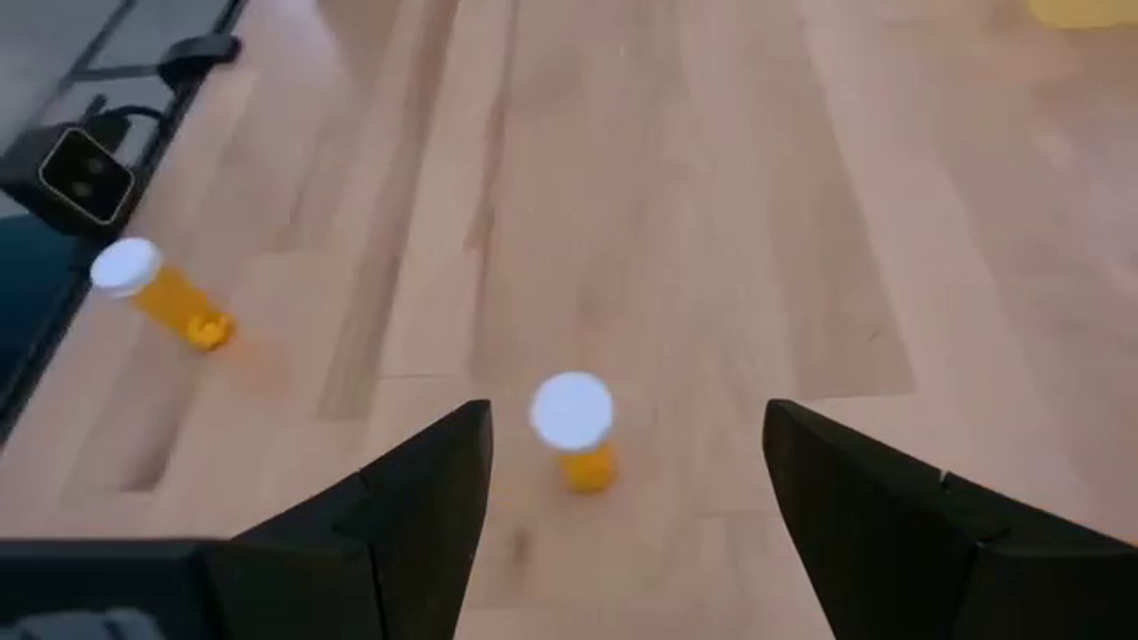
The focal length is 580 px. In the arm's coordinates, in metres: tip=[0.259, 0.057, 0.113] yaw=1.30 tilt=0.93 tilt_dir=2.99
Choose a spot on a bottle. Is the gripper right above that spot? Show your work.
Bottle: pixel (132, 274)
Going straight down, the gripper lands at: (651, 550)
Error right in the picture ≈ -0.205 m
Error up in the picture ≈ 0.100 m
Picture right, in the arm's axes = (cos(yaw), sin(yaw)) = (cos(1.30), sin(1.30)) = (0.267, 0.964)
Picture up, in the arm's axes = (-sin(yaw), cos(yaw)) = (-0.964, 0.267)
Move = error right × picture right + error up × picture up = -0.205 × (0.267, 0.964) + 0.100 × (-0.964, 0.267) = (-0.151, -0.171) m
New position = tip + move = (0.259, 0.057) + (-0.151, -0.171) = (0.108, -0.114) m
Distance to move = √((-0.151)² + (-0.171)²) = 0.228 m
Lined up (within 0.02 m)? 0.228 ≥ 0.02, so no
